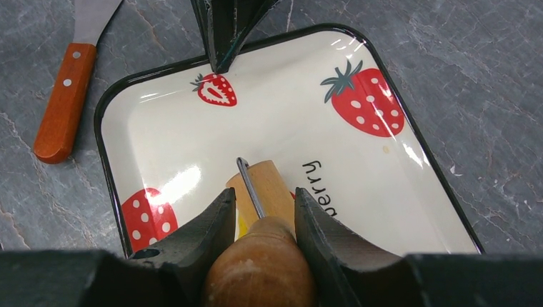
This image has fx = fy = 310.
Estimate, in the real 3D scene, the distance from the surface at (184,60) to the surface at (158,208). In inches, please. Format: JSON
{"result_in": 5.4}
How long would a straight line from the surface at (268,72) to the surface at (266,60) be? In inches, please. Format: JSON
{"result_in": 0.5}
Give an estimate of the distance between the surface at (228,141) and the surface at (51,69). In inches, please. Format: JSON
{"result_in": 7.1}
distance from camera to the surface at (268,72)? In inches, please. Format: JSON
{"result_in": 11.7}
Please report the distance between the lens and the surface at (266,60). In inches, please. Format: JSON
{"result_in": 11.8}
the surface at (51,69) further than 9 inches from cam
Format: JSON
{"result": true}
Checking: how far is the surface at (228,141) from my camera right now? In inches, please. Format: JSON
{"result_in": 10.8}
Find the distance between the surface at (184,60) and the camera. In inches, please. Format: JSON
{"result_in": 11.2}
